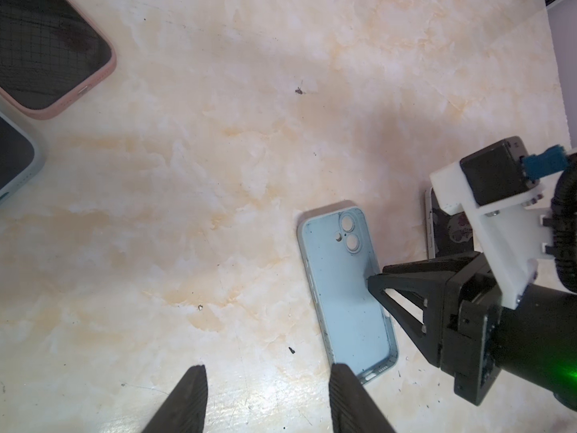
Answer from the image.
Scanning the gripper left-to-right across the camera view, does it line up with the pink-cased phone after or before crossing where it is now? Answer: Before.
Were the pink-cased phone dragged directly toward the gripper, would it drift left or right in this view? Answer: Right.
